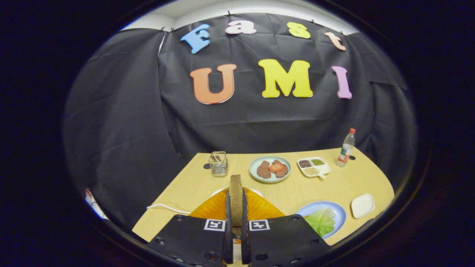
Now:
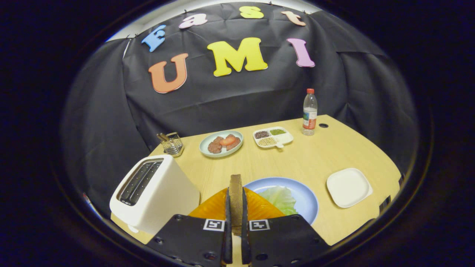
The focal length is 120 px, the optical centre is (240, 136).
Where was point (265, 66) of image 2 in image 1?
[311, 94]
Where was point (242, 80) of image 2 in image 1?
[288, 105]
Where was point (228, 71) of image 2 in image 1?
[276, 94]
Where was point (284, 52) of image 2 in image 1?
[328, 81]
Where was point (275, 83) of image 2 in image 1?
[317, 112]
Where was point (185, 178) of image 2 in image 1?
hidden
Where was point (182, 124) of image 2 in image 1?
[222, 139]
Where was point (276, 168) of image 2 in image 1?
[319, 195]
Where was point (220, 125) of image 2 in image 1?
[261, 147]
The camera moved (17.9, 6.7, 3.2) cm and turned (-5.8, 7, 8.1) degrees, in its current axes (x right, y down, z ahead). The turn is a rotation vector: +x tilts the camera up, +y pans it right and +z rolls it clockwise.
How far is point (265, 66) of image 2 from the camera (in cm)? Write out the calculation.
In image 1: (311, 94)
Lens distortion: too large to triangulate
Estimated depth ≈ 63.8 cm
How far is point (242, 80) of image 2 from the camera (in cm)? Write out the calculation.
In image 1: (288, 105)
Lens distortion: too large to triangulate
Estimated depth ≈ 67.8 cm
